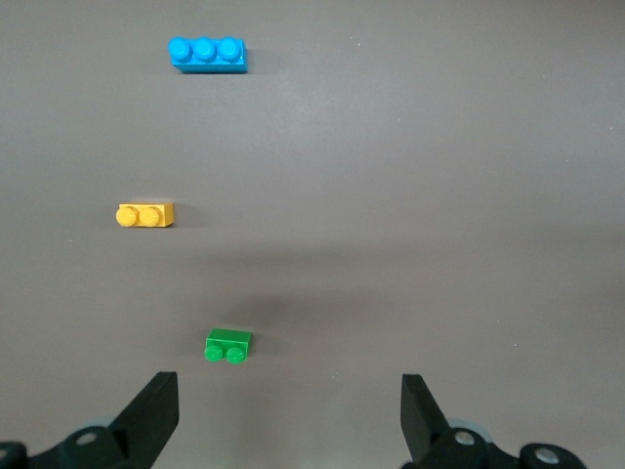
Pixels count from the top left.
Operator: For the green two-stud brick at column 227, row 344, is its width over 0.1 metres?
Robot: No
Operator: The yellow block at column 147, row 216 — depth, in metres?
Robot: Roughly 0.515 metres from the viewpoint.
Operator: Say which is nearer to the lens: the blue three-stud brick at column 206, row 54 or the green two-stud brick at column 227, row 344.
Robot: Should be the blue three-stud brick.
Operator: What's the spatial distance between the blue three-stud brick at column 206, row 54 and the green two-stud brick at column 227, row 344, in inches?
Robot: ~15.7 inches
